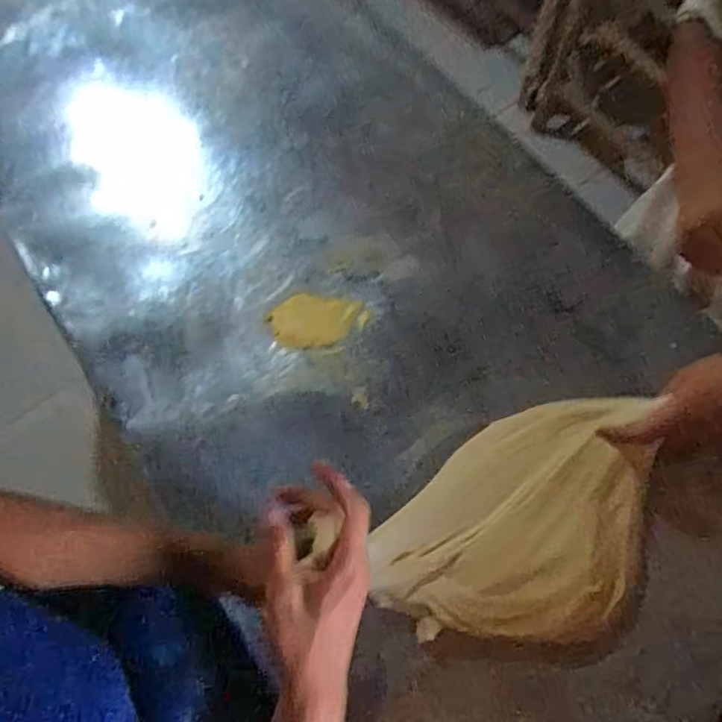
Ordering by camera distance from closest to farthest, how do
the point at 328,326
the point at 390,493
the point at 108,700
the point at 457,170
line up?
the point at 108,700 → the point at 390,493 → the point at 328,326 → the point at 457,170

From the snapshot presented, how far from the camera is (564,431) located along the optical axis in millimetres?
590

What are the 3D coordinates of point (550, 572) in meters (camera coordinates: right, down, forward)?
(0.177, 0.197, 0.523)

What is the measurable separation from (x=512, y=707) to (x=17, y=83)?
1114 mm

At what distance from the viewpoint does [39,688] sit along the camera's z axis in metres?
0.438

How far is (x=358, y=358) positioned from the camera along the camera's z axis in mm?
648

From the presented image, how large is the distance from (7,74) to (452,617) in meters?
1.059

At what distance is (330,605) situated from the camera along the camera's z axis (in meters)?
0.371

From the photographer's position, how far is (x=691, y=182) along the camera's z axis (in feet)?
2.167

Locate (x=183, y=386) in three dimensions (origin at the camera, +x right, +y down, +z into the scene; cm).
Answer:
(-20.2, 2.9, 64.2)

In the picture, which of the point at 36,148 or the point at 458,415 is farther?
the point at 36,148

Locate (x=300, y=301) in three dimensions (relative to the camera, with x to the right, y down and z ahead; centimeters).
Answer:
(-7.3, -7.2, 67.9)

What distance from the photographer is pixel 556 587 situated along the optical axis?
0.519 metres

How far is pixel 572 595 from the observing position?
1.695ft

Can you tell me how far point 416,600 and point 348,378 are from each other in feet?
0.800

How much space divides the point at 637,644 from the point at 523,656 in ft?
0.359

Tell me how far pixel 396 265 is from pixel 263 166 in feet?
0.815

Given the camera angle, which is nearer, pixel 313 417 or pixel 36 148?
pixel 313 417

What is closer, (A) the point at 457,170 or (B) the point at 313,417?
(B) the point at 313,417

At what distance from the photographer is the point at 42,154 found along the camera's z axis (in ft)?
2.810

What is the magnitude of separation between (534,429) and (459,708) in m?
0.277

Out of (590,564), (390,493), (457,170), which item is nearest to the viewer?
(590,564)

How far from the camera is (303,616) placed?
37.0 cm
